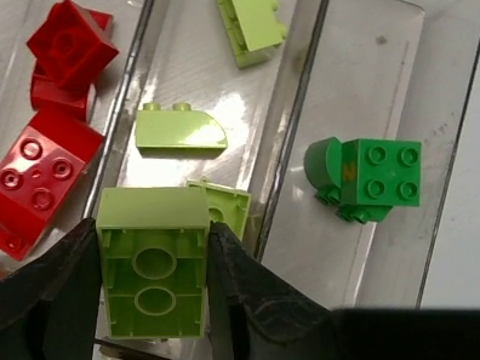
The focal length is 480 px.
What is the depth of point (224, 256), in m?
0.110
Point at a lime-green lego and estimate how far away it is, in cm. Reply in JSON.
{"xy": [153, 229], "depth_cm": 14.0}
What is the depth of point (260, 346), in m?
0.058
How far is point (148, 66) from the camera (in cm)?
26.8
